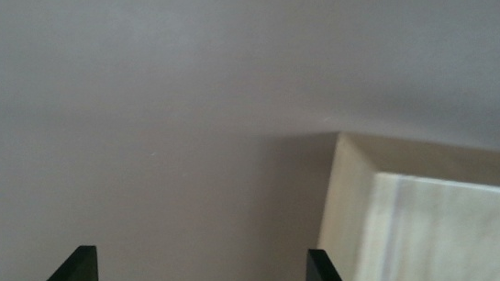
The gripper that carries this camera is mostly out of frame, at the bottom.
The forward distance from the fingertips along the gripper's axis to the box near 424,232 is 21.5 centimetres.
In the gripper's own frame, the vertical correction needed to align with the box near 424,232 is 6.3 centimetres down.
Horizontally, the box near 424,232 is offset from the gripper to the right.
